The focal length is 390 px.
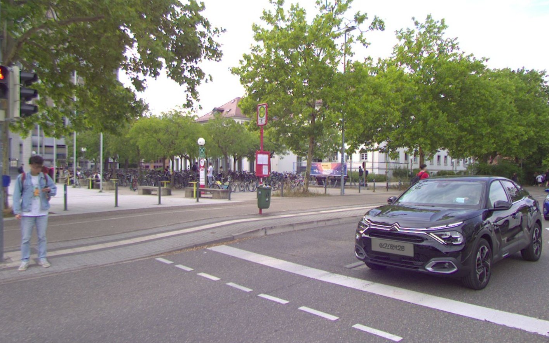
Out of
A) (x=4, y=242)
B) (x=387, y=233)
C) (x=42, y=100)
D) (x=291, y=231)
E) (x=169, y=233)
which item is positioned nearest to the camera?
(x=387, y=233)

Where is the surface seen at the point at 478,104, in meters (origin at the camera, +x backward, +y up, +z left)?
(-29.15, 4.78, -15.10)

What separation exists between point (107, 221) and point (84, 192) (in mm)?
18030

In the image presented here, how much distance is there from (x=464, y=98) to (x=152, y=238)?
2572 cm

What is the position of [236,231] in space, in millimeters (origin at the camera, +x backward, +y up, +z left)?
(-8959, -1342, 888)

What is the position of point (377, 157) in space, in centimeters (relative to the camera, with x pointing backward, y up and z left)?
(-5291, 175, -1390)

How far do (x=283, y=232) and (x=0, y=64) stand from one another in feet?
21.8

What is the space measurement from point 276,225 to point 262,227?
487 mm

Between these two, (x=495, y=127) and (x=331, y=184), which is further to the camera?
(x=331, y=184)

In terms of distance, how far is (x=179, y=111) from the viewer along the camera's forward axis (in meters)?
28.6

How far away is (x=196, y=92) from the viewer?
1225cm

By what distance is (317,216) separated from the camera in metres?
11.3

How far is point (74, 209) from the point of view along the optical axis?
12.6 m

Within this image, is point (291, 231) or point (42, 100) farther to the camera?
point (42, 100)

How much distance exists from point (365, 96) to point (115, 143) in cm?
2237

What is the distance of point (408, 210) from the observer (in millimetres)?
5749

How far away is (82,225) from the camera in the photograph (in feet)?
31.4

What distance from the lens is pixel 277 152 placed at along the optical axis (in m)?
42.1

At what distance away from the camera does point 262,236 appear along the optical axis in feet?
29.9

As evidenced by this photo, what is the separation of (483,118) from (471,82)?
7.92ft

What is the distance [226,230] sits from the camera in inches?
358

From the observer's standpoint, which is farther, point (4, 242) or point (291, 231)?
point (291, 231)

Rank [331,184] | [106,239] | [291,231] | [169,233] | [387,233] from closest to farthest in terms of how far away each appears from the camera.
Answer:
1. [387,233]
2. [106,239]
3. [169,233]
4. [291,231]
5. [331,184]
